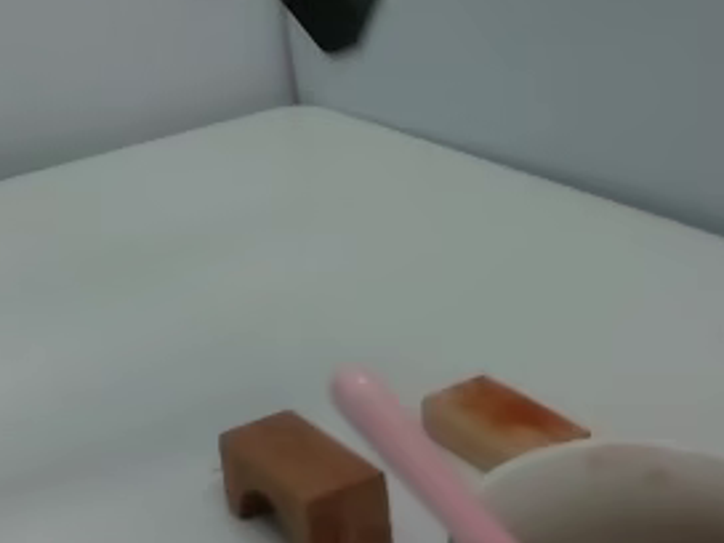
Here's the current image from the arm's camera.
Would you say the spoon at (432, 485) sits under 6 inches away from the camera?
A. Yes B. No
B
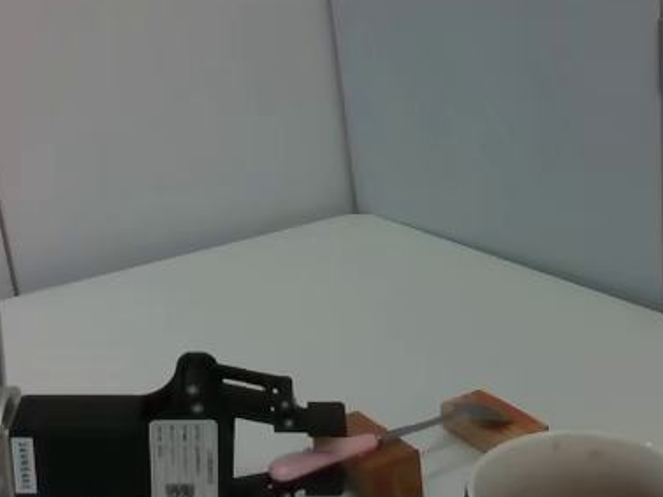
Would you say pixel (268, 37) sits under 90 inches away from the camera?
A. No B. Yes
B
